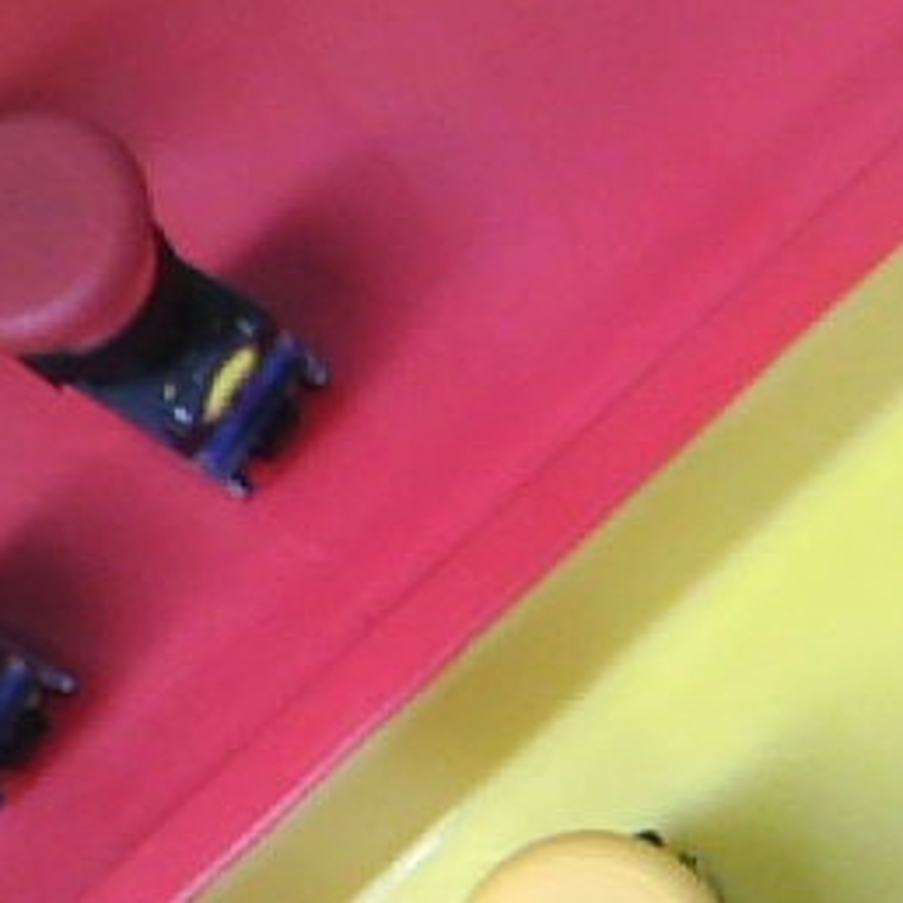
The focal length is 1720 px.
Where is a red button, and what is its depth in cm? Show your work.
Location: (33, 229)
Edges: (33, 113), (33, 351)
Size in pixels = 351 − 113 = 238 px
True size ≈ 3.7 cm
Depth = focal length × true size / size in pixels = 1720 × 3.7 / 238 = 26.7 cm
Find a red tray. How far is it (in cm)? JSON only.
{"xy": [547, 152], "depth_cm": 32.9}
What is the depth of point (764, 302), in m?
0.283
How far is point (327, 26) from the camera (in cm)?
34.3
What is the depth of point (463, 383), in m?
0.322
